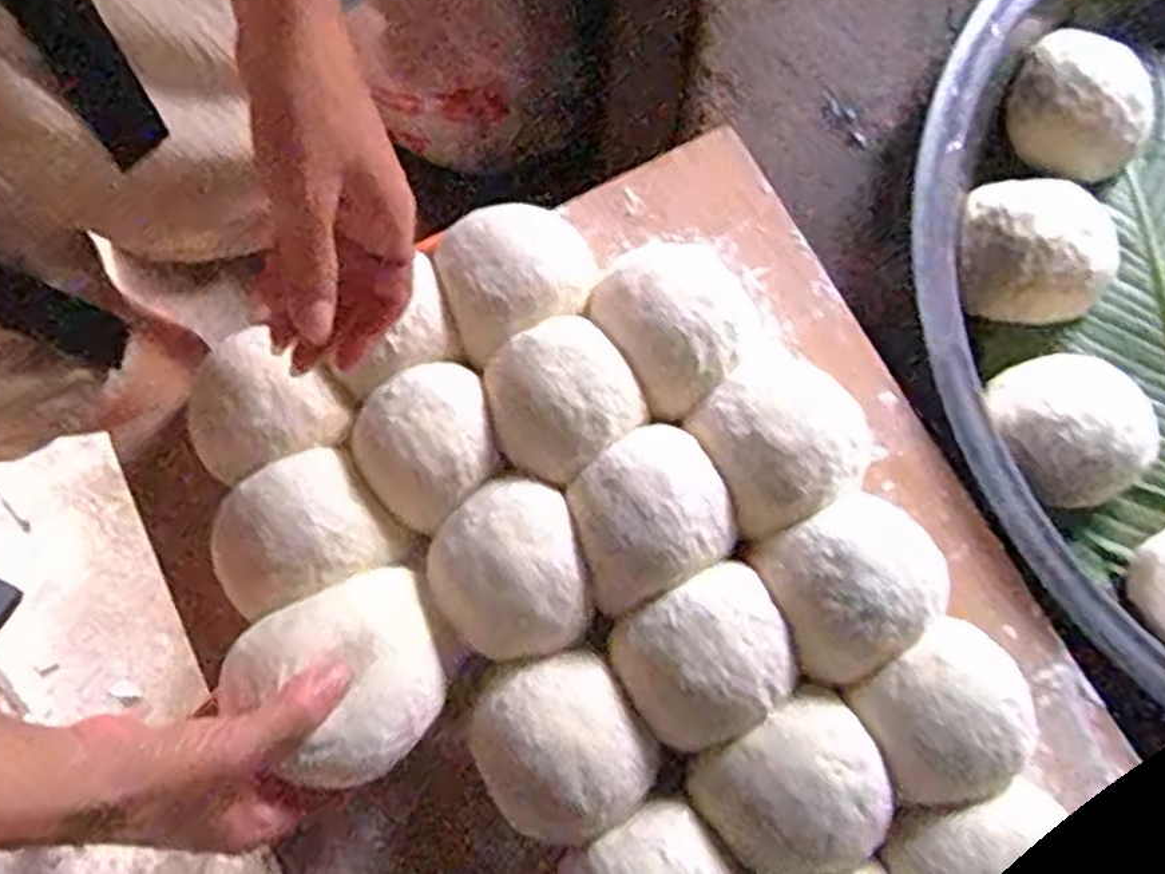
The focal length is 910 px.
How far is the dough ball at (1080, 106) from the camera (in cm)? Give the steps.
Edge pixels: (1079, 28), (1079, 182)
Real span ≈ 10.1 cm
Span in the image = 182 − 28 = 154 px
Distance from the camera = focal length × real span / span in the image = 910 × 10.1 / 154 = 59.7 cm
